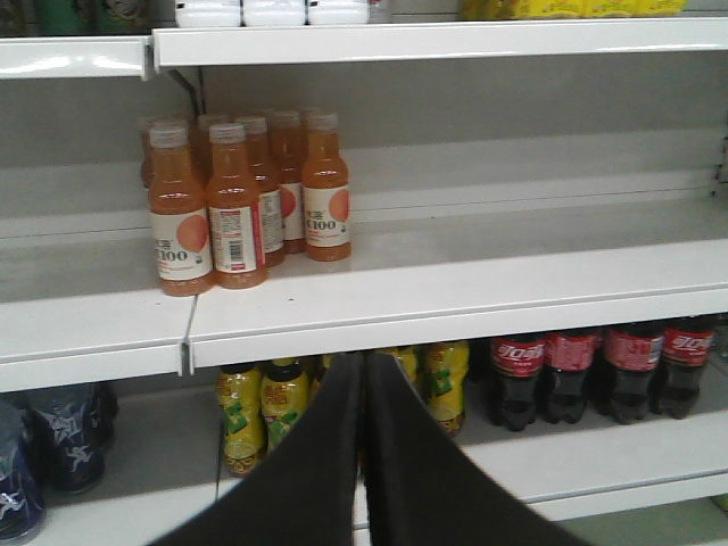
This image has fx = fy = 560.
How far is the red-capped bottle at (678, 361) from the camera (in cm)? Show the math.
True size ≈ 6.6 cm
Opposite edges: (661, 357), (703, 368)
Size in the image = sqrt((703 - 661)^2 + (368 - 357)^2) = 43 px
Depth = focal length * true size / size in the image = 560 * 6.6 / 43 = 86.0 cm
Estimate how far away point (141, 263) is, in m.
0.777
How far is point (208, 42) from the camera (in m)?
0.478
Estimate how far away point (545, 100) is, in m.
0.919
